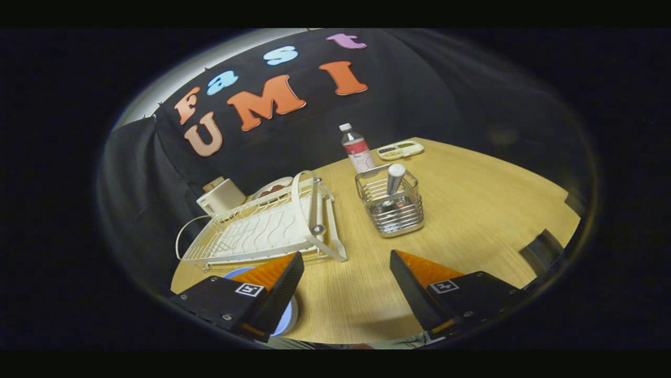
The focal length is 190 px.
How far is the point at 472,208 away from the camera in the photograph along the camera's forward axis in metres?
0.230

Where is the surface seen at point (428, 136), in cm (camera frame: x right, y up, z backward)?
(41.5, 38.0, -64.2)

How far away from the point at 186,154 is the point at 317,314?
37.07 inches

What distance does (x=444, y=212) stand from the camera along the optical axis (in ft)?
0.826

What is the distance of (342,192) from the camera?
461 millimetres

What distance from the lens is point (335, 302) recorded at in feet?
0.700

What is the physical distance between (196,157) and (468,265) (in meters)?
1.011

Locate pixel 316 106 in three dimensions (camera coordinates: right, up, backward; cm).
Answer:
(-4.8, 44.9, -59.9)

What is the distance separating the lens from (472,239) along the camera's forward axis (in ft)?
0.619

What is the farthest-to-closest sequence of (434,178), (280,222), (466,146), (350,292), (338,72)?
(466,146) > (338,72) > (280,222) > (434,178) > (350,292)

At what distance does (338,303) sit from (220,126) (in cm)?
80.5

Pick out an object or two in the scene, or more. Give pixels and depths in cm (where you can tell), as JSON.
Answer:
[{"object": "dish rack", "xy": [262, 228], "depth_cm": 43.7}, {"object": "wire basket", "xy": [390, 207]}, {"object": "small tray", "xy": [400, 150], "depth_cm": 51.5}, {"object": "pale blue plate", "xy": [287, 317]}, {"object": "bottle", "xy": [355, 147], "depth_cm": 44.0}, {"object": "wooden table", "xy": [472, 210], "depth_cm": 22.7}]

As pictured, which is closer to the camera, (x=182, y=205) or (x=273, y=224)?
(x=273, y=224)

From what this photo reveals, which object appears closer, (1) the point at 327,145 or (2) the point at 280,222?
(2) the point at 280,222

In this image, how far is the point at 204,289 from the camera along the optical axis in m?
0.078

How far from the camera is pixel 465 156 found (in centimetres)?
37.7

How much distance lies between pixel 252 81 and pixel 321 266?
0.746 metres

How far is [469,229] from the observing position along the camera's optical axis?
0.203 m
